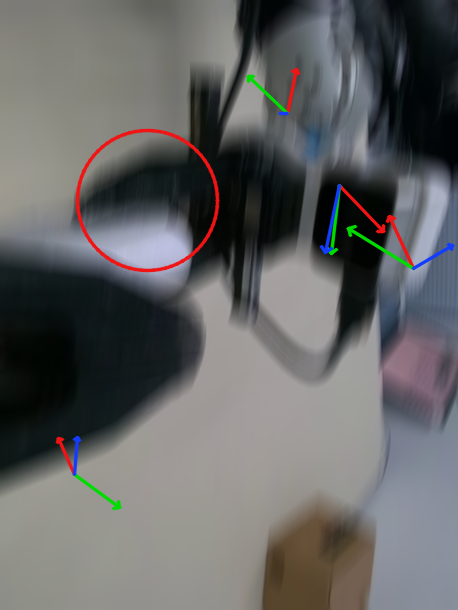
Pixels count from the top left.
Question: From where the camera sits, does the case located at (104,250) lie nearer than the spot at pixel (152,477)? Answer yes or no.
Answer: Yes

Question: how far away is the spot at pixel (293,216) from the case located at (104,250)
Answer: 4.0 inches

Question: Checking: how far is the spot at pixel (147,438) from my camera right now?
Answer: 12.8 inches

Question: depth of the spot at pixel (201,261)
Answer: 6.0 inches

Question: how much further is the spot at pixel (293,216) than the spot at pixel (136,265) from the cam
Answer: 2.8 inches

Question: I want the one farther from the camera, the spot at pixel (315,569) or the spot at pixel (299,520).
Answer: The spot at pixel (299,520)

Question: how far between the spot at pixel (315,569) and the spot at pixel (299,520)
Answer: 3.6 inches

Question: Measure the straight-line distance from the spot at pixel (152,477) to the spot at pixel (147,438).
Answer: 1.6 inches

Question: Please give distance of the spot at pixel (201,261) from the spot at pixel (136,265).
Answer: 2.4 inches

